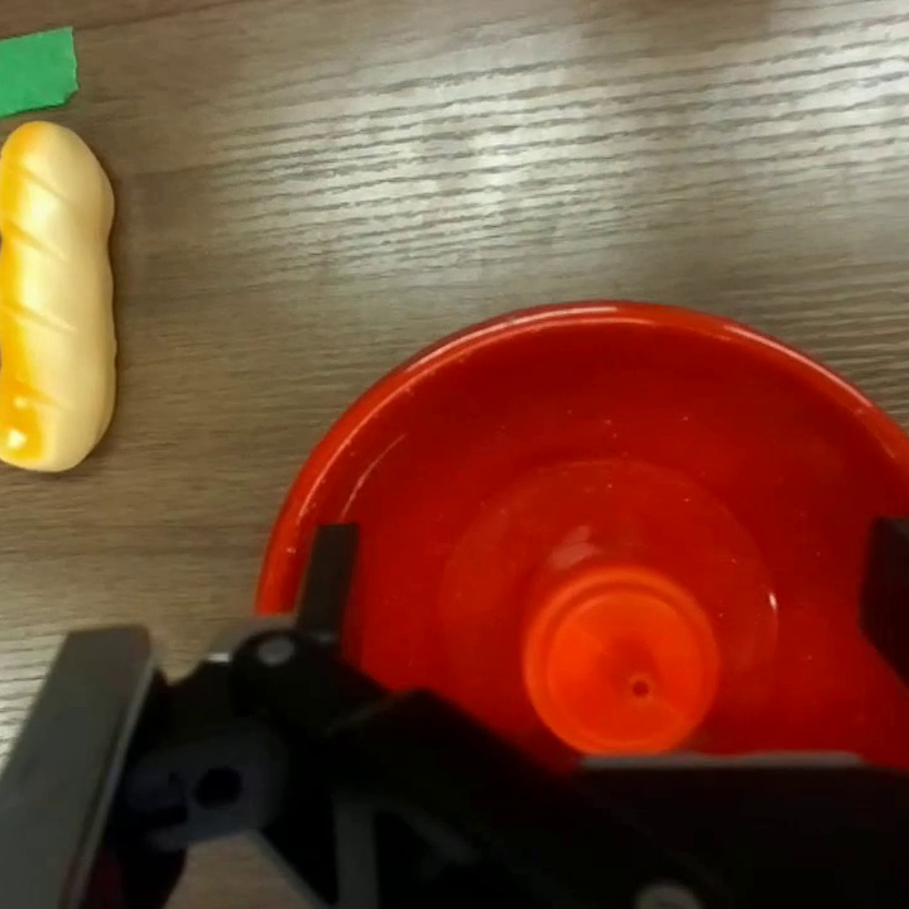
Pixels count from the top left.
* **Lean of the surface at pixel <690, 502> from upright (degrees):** 84
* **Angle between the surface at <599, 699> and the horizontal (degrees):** 6
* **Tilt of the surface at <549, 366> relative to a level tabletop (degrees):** 66
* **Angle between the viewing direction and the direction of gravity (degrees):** 9
